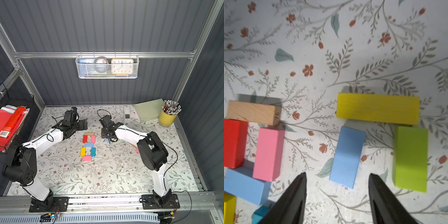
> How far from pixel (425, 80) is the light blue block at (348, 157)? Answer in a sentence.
The direct distance between the light blue block at (348, 157) and pixel (425, 80) works out to 0.123m.
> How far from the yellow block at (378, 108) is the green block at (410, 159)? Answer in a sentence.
The direct distance between the green block at (410, 159) and the yellow block at (378, 108) works out to 0.059m.
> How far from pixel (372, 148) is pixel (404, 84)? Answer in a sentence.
The direct distance between pixel (404, 84) and pixel (372, 148) works out to 0.082m.
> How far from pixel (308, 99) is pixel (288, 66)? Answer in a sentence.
The direct distance between pixel (288, 66) and pixel (308, 99) works out to 0.056m.
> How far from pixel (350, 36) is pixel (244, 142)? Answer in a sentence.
The direct distance between pixel (244, 142) and pixel (350, 36) works out to 0.205m.
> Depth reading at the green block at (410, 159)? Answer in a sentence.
The green block at (410, 159) lies at roughly 0.129m from the camera.
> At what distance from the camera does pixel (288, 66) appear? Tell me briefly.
From the lens, pixel (288, 66) is about 0.182m away.
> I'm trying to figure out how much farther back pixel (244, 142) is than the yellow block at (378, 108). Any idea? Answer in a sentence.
Taking the yellow block at (378, 108) as the reference, pixel (244, 142) is farther away by 0.047m.
